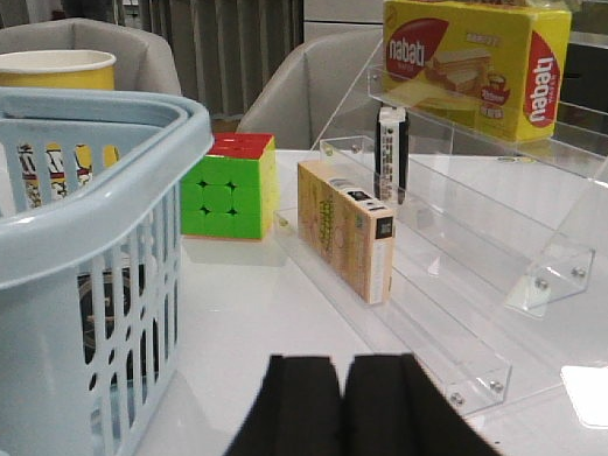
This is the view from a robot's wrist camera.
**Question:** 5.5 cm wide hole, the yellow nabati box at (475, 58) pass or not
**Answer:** Nope

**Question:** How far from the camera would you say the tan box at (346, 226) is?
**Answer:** Around 51.2 cm

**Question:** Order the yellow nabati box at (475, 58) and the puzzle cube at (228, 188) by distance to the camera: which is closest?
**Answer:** The yellow nabati box

